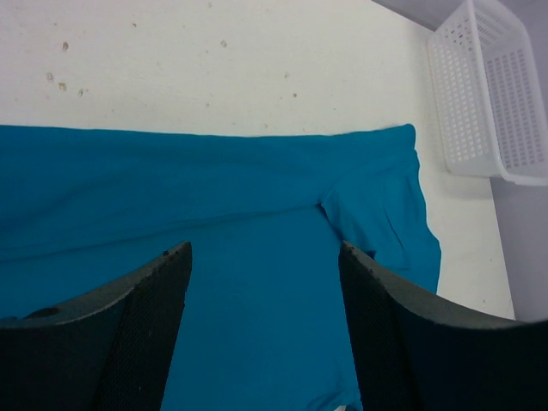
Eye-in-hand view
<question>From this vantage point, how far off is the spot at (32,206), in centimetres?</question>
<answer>25.6</answer>
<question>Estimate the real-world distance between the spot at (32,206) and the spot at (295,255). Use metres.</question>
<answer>0.257</answer>
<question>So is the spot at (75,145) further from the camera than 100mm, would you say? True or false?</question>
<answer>true</answer>
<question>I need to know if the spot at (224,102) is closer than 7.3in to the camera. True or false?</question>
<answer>false</answer>
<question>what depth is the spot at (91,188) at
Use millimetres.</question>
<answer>281</answer>
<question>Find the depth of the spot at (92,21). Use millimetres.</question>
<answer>310</answer>
